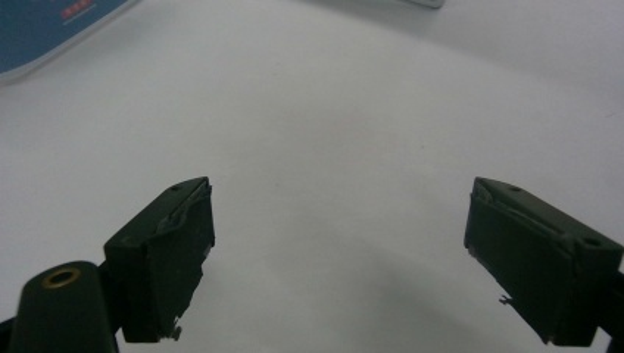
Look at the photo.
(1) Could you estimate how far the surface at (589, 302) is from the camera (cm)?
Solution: 6.3
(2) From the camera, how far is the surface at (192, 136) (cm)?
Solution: 15.5
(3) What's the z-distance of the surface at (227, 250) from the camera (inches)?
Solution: 5.0
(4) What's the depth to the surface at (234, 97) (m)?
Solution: 0.169
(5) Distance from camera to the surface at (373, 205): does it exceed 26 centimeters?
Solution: No.
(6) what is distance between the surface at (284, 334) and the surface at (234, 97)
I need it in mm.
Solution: 117
